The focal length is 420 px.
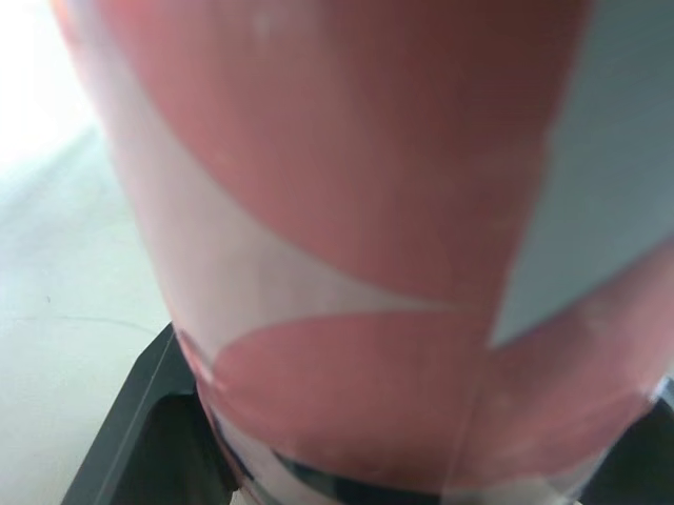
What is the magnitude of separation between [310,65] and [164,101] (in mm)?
29

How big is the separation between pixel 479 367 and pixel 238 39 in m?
0.050

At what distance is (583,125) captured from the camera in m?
0.045

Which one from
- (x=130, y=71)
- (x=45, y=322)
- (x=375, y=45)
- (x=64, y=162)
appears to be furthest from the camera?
(x=64, y=162)

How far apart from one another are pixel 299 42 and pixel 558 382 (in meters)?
0.055

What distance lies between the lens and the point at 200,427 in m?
0.065

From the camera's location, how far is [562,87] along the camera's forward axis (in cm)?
4.2

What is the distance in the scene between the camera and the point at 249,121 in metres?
0.049

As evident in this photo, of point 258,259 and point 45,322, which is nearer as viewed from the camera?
point 258,259

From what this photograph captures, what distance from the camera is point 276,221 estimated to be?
5.4 cm

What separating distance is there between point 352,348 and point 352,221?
0.057ft

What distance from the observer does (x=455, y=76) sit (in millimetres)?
41

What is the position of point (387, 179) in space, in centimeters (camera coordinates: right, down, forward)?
(0.6, -0.8, 4.7)

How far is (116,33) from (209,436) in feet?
0.227

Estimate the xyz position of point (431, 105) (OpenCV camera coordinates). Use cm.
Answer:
(1.0, -1.5, 4.3)

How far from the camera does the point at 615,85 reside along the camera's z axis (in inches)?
1.70

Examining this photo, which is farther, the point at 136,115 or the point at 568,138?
the point at 136,115

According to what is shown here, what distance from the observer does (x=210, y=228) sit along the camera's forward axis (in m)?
0.060

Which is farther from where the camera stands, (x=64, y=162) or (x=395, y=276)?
(x=64, y=162)

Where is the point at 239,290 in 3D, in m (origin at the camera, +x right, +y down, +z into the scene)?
(-0.015, 0.006, 0.061)

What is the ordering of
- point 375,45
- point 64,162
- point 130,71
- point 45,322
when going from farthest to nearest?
point 64,162 > point 45,322 > point 130,71 > point 375,45

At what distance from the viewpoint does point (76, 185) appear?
0.152 meters
